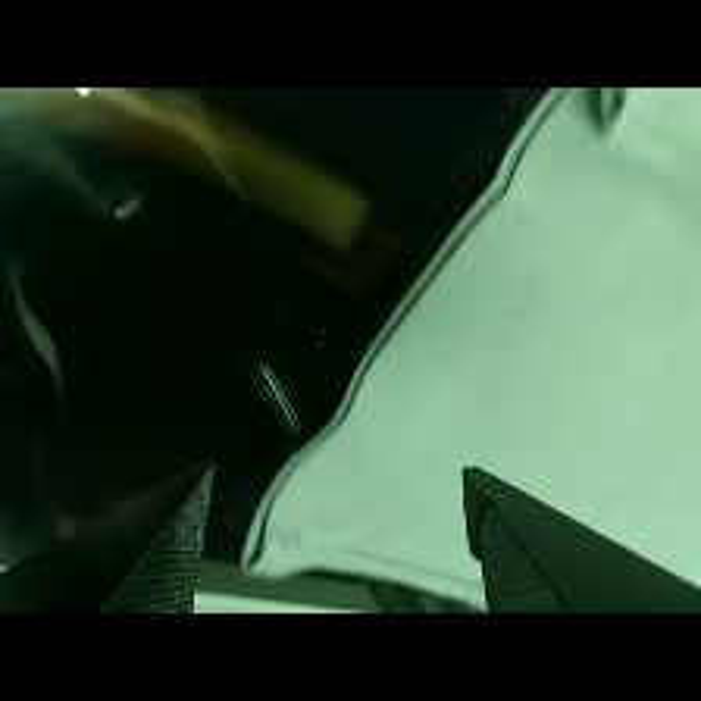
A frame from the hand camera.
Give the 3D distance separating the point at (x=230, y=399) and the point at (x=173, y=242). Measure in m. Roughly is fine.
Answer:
0.06 metres
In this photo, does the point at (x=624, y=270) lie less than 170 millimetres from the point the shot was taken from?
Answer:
no
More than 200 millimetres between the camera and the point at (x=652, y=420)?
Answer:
yes
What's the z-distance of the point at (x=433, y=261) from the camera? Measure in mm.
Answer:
270 millimetres
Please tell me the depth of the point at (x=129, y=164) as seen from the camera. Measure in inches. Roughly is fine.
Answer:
8 inches
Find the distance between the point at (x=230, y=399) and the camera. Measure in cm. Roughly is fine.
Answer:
27 centimetres
